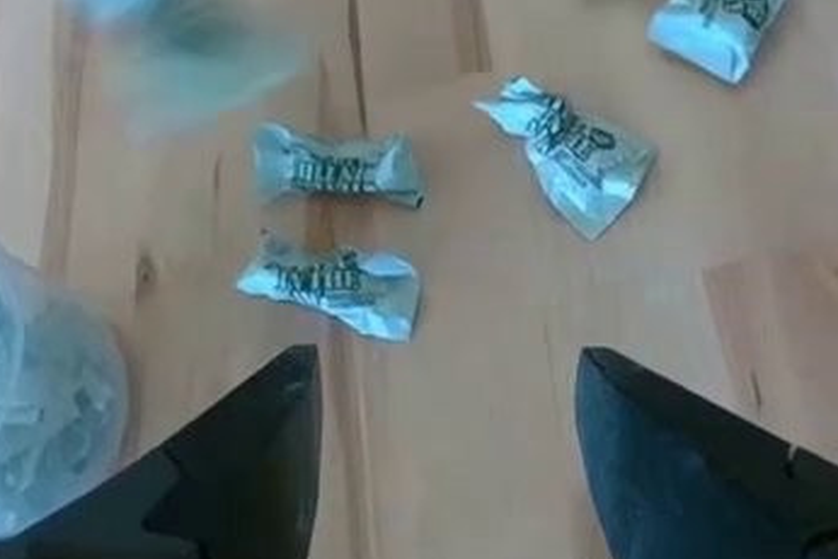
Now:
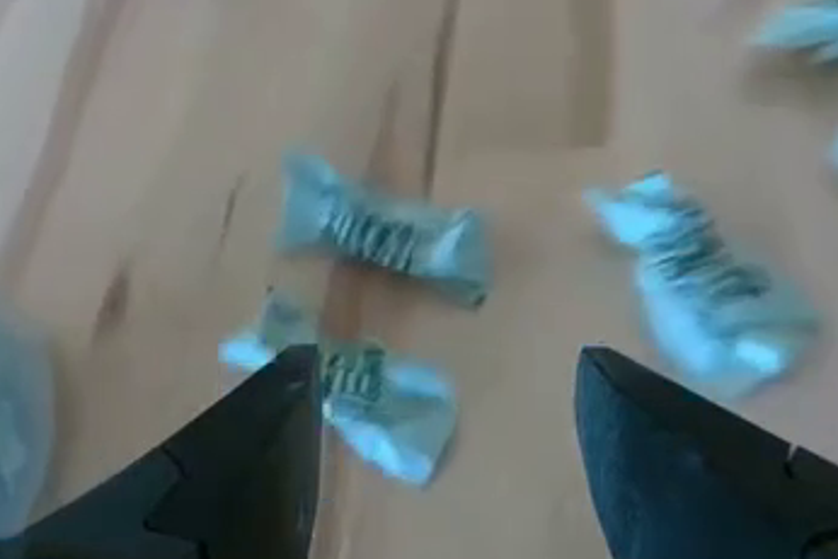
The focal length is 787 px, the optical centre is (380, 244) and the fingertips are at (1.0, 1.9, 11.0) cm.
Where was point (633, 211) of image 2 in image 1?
[512, 108]
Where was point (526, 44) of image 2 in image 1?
[414, 1]
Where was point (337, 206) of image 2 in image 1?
[299, 158]
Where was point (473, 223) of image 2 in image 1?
[403, 145]
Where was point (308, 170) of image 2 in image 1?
[270, 137]
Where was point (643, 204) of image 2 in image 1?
[517, 101]
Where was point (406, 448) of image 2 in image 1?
[388, 316]
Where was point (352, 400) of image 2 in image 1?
[341, 293]
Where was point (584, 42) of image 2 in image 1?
out of view
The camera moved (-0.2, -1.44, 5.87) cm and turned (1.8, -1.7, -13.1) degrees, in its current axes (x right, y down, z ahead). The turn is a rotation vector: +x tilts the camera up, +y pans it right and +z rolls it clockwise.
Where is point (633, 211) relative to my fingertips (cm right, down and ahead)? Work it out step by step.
In image 1: (512, 108)
Lens distortion: small
With the camera's turn undone = (512, 108) rotated by (-1.8, 1.7, 13.1) degrees = (560, 168)
Disparity in x = 560 - 633 = -73 px
Pixels from centre = 560 - 380 = 180 px
Depth = (focal length × move right - pixels from centre × move ahead) / disparity = (787 × (-0.2) - 180 × 5.87) / (-73) = (-157.4 - 1056.6) / (-73) = -1214 / (-73) = 16.6 cm
Right of the camera = (x - centre x) × depth / focal length = (633 - 380) × 16.6 / 787 = 5.3 cm
Down from the camera = (y - centre y) × depth / focal length = (211 - 244) × 16.6 / 787 = -0.7 cm
Offset = (right, down, depth) - fingertips = (5.3, -0.7, 16.6) - (1.0, 1.9, 11.0) = (4.3, -2.6, 5.6) cm
If I closed now, would that point be between the fingertips? no
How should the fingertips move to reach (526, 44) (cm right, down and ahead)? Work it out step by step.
In image 1: (414, 1)
Lens distortion: small
With the camera's turn undone = (414, 1) rotated by (-1.8, 1.7, 13.1) degrees = (488, 44)
Disparity in x = 488 - 526 = -38 px
Pixels from centre = 488 - 380 = 108 px
Depth = (focal length × move right - pixels from centre × move ahead) / disparity = (787 × (-0.2) - 108 × 5.87) / (-38) = (-157.4 - 633.96) / (-38) = -791.36 / (-38) = 20.8 cm
Right of the camera = (x - centre x) × depth / focal length = (526 - 380) × 20.8 / 787 = 3.9 cm
Down from the camera = (y - centre y) × depth / focal length = (44 - 244) × 20.8 / 787 = -5.3 cm
Offset = (right, down, depth) - fingertips = (3.9, -5.3, 20.8) - (1.0, 1.9, 11.0) = (2.9, -7.2, 9.8) cm
If I closed now, would that point be between the fingertips? no
